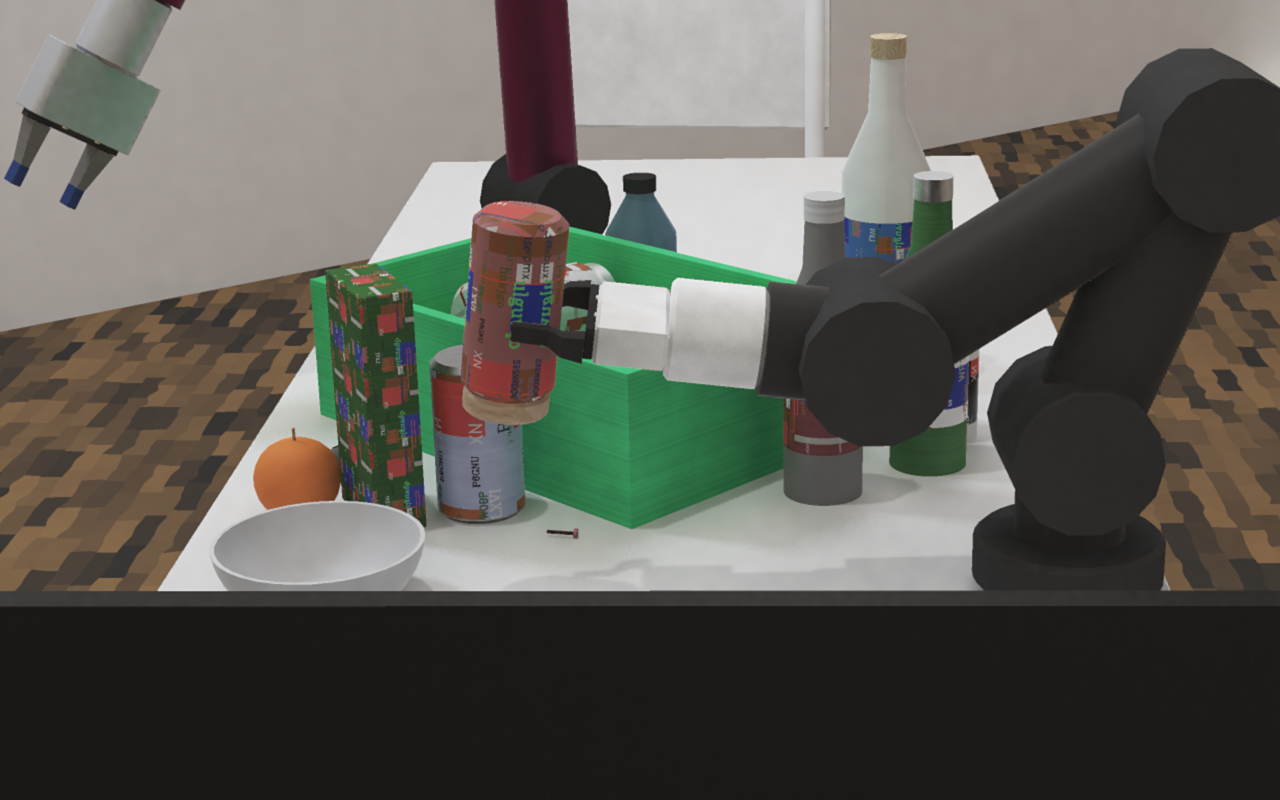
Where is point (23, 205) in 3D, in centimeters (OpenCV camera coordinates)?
(-118.9, -37.5, 412.0)

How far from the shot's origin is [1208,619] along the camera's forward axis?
3.697 ft

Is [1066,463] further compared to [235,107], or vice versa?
[235,107]

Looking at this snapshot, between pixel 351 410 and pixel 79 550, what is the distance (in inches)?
65.59

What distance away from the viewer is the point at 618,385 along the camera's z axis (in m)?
1.54

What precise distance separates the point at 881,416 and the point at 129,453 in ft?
7.70

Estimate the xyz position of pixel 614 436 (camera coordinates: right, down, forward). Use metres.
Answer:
(-0.019, 0.027, 1.557)

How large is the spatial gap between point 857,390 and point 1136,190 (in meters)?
0.21

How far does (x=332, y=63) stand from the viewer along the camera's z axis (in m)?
4.43

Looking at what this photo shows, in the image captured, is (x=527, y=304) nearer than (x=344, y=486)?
Yes

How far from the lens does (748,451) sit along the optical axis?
1644 mm

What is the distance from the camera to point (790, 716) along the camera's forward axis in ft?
3.80

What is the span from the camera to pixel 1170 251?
1352mm

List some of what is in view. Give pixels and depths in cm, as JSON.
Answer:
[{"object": "box", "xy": [376, 388], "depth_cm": 153.3}, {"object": "can", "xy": [472, 452], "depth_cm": 156.3}]

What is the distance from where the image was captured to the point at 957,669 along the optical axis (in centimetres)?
114.4

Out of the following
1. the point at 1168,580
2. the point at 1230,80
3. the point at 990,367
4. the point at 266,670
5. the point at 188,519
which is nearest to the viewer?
the point at 266,670

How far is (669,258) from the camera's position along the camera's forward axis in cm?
183.1

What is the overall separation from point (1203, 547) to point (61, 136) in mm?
2325
